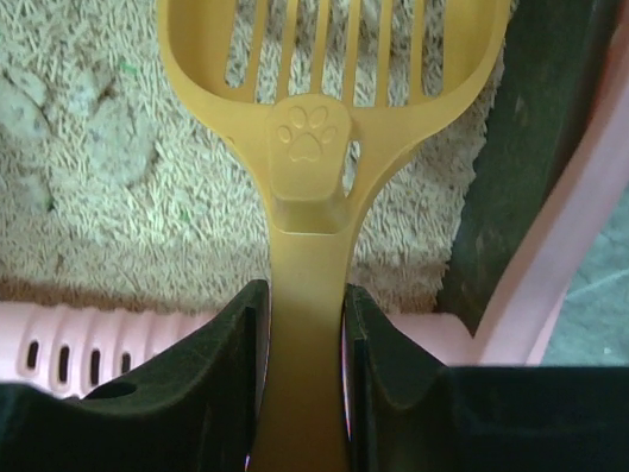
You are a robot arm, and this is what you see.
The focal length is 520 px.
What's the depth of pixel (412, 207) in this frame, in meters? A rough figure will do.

I'd say 0.23 m.

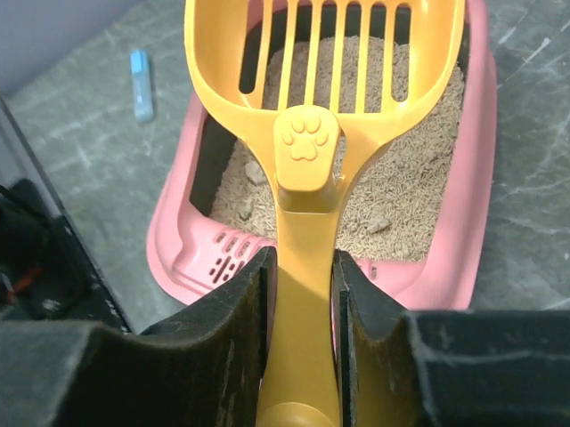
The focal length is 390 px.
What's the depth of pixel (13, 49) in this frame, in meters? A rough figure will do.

I'd say 0.59 m.

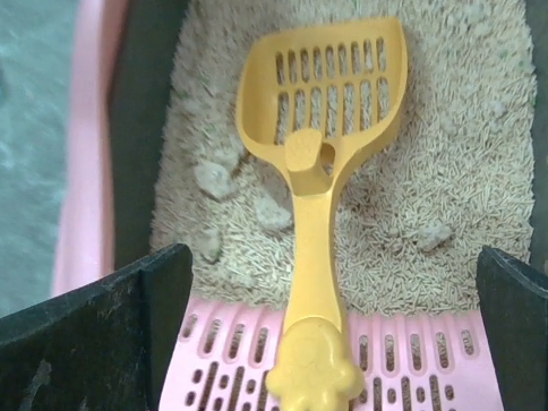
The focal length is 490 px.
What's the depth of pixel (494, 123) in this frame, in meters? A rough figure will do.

I'd say 0.28 m.

